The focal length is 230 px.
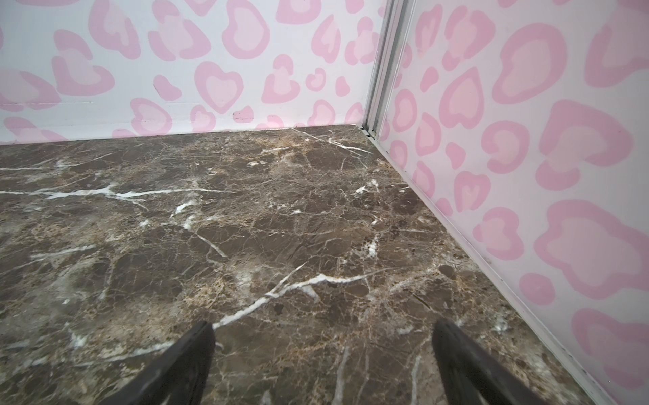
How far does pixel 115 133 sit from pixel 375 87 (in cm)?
45.8

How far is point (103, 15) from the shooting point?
289mm

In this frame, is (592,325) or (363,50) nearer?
(592,325)

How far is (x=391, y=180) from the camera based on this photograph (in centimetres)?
33.4

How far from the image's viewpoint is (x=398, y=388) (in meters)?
0.16

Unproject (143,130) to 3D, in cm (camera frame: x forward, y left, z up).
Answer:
(38.0, 30.0, 11.5)

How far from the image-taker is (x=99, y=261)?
20.4cm

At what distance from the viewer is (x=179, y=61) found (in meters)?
0.34

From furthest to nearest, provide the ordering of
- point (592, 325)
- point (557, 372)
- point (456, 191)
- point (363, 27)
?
point (363, 27), point (456, 191), point (592, 325), point (557, 372)

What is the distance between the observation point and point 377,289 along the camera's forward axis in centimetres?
21.1

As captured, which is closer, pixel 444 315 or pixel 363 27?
pixel 444 315

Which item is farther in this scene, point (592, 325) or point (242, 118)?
point (242, 118)

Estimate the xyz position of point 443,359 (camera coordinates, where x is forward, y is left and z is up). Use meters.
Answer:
(0.086, -0.046, -0.056)

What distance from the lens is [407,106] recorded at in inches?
16.37

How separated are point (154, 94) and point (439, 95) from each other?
0.44m

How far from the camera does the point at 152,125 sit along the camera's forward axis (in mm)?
382

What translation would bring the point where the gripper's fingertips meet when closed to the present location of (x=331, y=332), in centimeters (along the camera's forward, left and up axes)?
(8.7, -0.8, -4.6)

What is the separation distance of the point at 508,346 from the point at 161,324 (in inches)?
10.98

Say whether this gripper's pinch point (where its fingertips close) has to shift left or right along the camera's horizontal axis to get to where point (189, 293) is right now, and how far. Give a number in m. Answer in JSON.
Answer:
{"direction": "left", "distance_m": 0.112}

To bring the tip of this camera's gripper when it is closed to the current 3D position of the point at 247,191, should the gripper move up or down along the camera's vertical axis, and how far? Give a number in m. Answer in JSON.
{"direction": "up", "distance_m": 0.065}

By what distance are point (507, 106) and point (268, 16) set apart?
345mm

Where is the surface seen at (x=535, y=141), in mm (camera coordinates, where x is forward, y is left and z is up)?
(246, -230, 63)

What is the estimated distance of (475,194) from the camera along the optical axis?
316mm

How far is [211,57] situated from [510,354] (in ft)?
1.60

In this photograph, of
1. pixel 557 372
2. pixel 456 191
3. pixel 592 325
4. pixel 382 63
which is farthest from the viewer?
pixel 382 63

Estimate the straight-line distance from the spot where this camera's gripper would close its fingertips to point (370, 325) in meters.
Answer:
0.11

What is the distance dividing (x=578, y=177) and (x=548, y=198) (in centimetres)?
3.1
